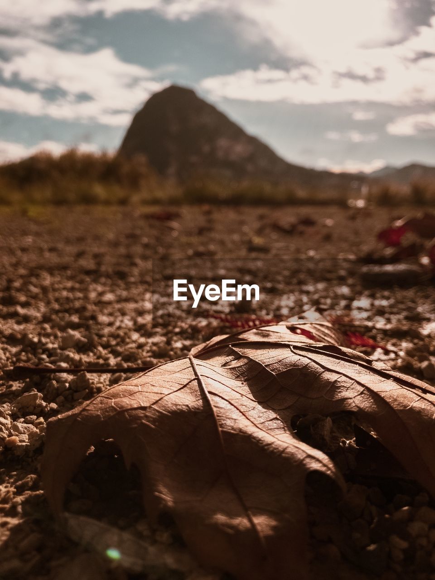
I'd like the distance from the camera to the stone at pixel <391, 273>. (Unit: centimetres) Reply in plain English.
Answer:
The depth is 57.5 cm.
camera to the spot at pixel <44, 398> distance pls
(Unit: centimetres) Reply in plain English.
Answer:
Roughly 34.6 cm.
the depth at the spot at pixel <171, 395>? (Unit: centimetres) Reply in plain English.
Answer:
That's 29.1 cm.
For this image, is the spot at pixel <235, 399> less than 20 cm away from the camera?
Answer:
no
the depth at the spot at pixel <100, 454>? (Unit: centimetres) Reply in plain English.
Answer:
Depth: 30.2 cm.
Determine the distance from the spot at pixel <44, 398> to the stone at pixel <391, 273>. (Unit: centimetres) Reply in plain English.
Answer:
34.7 cm or so.
